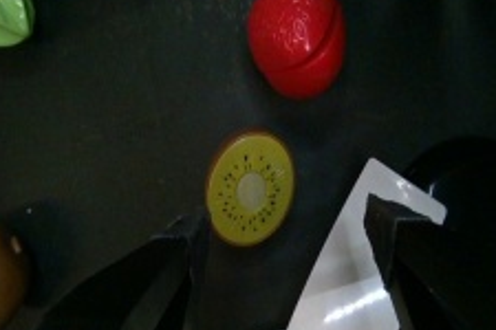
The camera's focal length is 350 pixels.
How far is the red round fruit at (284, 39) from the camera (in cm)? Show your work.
Actual size ≈ 5.6 cm
Edge pixels: (252, 58), (340, 9)
Size in pixels = √((340 − 252)² + (58 − 9)²) = 101 px
Distance from the camera = focal length × actual size / size in pixels = 350 × 5.6 / 101 = 19.4 cm
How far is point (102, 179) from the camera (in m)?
0.24
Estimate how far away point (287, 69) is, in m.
0.20
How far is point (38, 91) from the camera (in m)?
0.24
